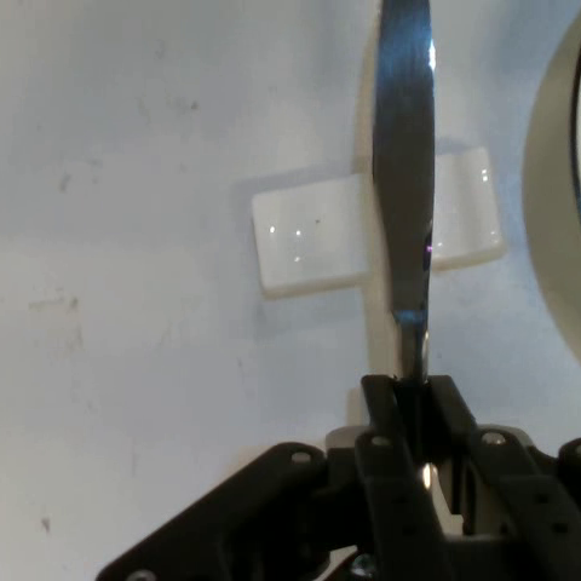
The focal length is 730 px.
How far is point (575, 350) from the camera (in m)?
0.217
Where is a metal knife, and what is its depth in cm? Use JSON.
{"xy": [402, 183], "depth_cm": 16.4}
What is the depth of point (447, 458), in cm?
14.9
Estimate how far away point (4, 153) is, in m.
0.271
